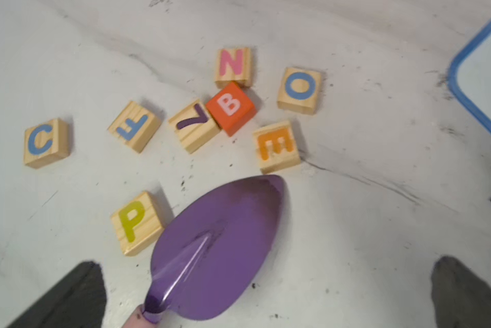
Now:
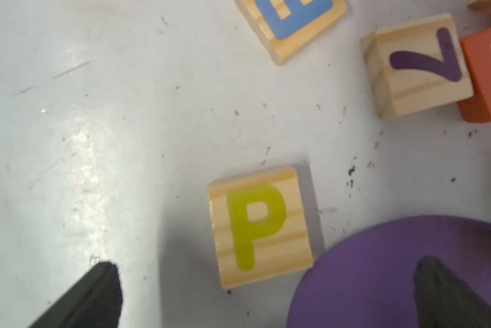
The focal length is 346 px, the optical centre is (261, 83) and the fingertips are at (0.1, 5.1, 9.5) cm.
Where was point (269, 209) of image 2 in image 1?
[137, 211]
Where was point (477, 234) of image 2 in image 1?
[243, 182]
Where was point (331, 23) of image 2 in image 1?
[153, 124]
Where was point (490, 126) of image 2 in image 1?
[241, 133]
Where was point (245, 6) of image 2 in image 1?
[114, 135]
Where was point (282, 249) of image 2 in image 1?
[146, 225]
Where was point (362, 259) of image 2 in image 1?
[186, 215]
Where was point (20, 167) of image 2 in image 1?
[33, 251]
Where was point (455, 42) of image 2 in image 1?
[202, 107]
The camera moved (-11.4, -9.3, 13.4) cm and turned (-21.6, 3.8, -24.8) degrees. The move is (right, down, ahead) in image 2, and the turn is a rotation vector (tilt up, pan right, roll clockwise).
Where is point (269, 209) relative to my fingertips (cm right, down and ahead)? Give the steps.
Same point in image 1: (137, 211)
Lens distortion: small
With the camera's turn undone = (137, 211) rotated by (21.6, -3.8, 24.8) degrees = (101, 13)
Disparity in y = 13 - 209 = -196 px
Pixels from centre = 13 - 83 = -70 px
Depth = (focal length * move down - pixels from centre * move ahead) / disparity = (346 * (-9.3) - (-70) * 13.4) / (-196) = (-3217.8 - (-938)) / (-196) = -2279.8 / (-196) = 11.6 cm
Right of the camera ~ 0.3 cm
Down from the camera ~ 3.9 cm
From the fingertips = (right, down, depth) - fingertips = (0.3, 3.9, 11.6) - (0.1, 5.1, 9.5) = (0.2, -1.2, 2.1) cm
Between the fingers? no
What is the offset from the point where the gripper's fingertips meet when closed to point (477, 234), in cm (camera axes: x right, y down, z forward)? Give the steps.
Same point in image 1: (243, 182)
Lens distortion: small
With the camera's turn undone = (243, 182) rotated by (21.6, -3.8, 24.8) degrees = (210, 32)
Disparity in x = 210 - 477 = -267 px
Pixels from centre = 210 - 261 = -51 px
Depth = (focal length * move right - pixels from centre * move ahead) / disparity = (346 * (-11.4) - (-51) * 13.4) / (-267) = (-3944.4 - (-683.4)) / (-267) = -3261 / (-267) = 12.2 cm
Right of the camera ~ 7.7 cm
Down from the camera ~ 5.0 cm
From the fingertips = (right, down, depth) - fingertips = (7.7, 5.0, 12.2) - (0.1, 5.1, 9.5) = (7.6, -0.1, 2.7) cm
Between the fingers? no
